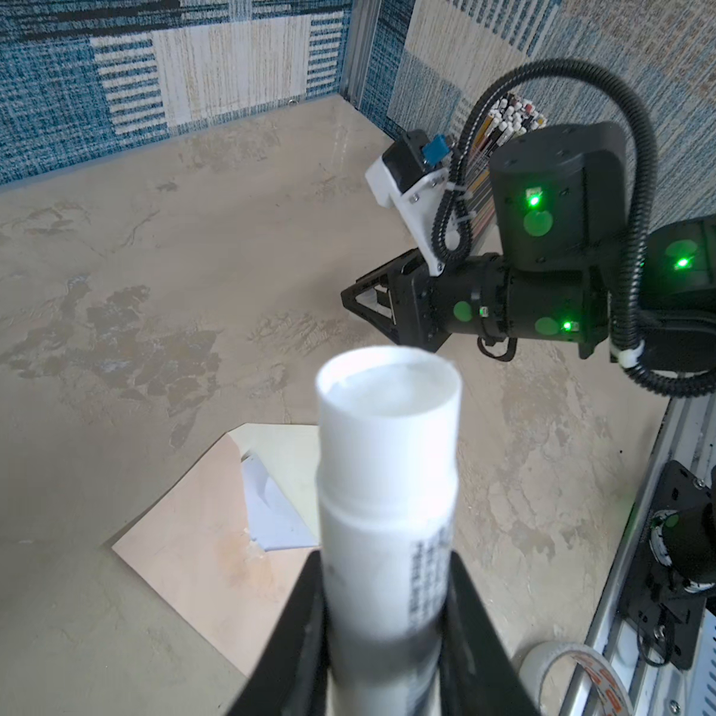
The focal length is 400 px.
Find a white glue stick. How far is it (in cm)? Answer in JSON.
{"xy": [367, 498], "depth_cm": 6.1}
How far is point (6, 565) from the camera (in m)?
0.28
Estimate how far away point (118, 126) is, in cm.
51.5
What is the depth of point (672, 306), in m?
0.21
